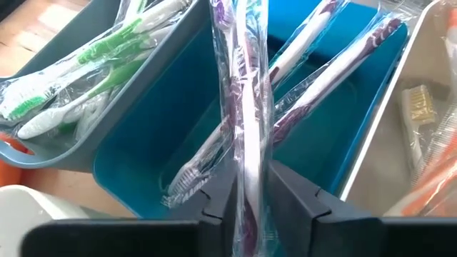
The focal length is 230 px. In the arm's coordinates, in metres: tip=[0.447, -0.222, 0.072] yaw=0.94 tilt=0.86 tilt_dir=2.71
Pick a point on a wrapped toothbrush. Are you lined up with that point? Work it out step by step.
Wrapped toothbrush: at (245, 107)
Spot straight below the gripper: (255, 167)
Error right in the image ≈ -0.003 m
Error up in the image ≈ 0.029 m
Image right, in the arm's axes = (cos(yaw), sin(yaw)) = (cos(0.94), sin(0.94)) = (0.590, 0.808)
Image up, in the arm's axes = (-sin(yaw), cos(yaw)) = (-0.808, 0.590)
Move = error right · image right + error up · image up = -0.003 · (0.590, 0.808) + 0.029 · (-0.808, 0.590) = (-0.025, 0.015) m
Target = tip + move = (0.447, -0.222) + (-0.025, 0.015) = (0.422, -0.207) m
Length of the move = √((-0.025)² + 0.015²) = 0.029 m
Lined up (within 0.02 m)? 0.029 ≥ 0.02, so no
